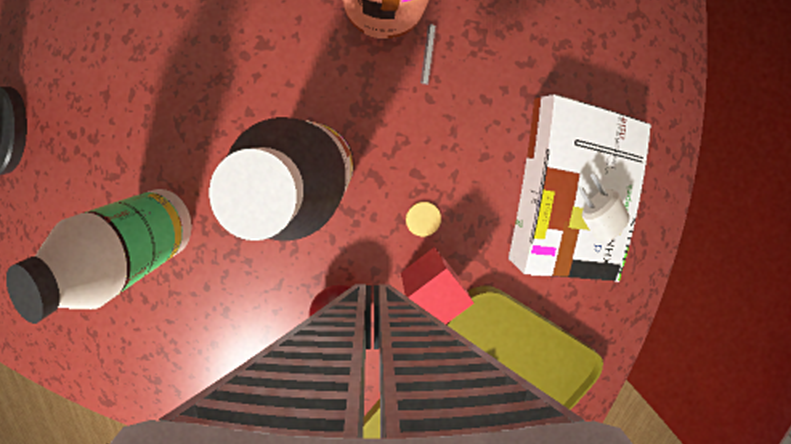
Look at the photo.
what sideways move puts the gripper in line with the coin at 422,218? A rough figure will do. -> 3 centimetres right
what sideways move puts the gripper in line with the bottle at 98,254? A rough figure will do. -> 14 centimetres left
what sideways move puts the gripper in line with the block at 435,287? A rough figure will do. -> 4 centimetres right
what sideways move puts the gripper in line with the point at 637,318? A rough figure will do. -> 25 centimetres right
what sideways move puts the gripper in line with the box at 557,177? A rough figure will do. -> 12 centimetres right
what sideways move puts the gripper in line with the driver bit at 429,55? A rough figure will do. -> 4 centimetres right
